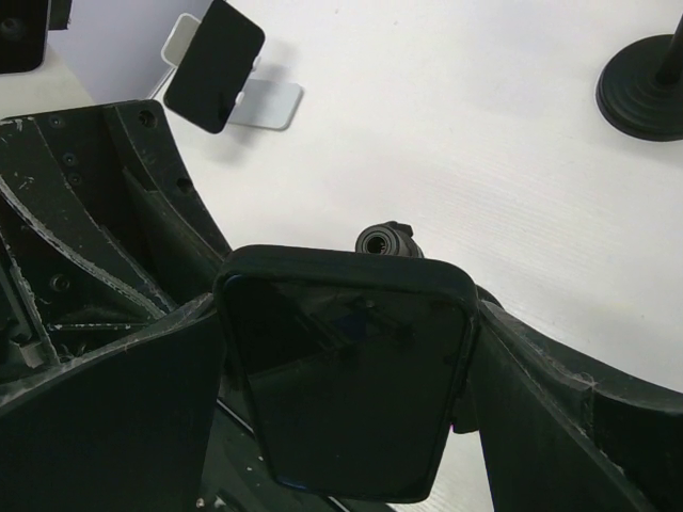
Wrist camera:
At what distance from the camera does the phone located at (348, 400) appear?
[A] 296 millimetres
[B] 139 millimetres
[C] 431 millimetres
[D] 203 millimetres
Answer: [B] 139 millimetres
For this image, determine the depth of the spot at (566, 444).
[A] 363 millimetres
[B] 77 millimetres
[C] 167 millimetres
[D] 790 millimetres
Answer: [B] 77 millimetres
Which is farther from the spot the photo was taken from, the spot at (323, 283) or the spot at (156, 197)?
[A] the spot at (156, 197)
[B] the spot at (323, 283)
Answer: [A] the spot at (156, 197)
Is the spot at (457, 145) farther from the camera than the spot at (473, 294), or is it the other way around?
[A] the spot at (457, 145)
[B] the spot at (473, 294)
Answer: [A] the spot at (457, 145)
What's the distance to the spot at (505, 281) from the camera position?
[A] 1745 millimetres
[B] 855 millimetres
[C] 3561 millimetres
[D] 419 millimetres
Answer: [D] 419 millimetres
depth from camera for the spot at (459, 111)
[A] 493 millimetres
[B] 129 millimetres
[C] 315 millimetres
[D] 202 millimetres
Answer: [A] 493 millimetres
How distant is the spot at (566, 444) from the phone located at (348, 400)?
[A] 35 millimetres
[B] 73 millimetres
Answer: [B] 73 millimetres
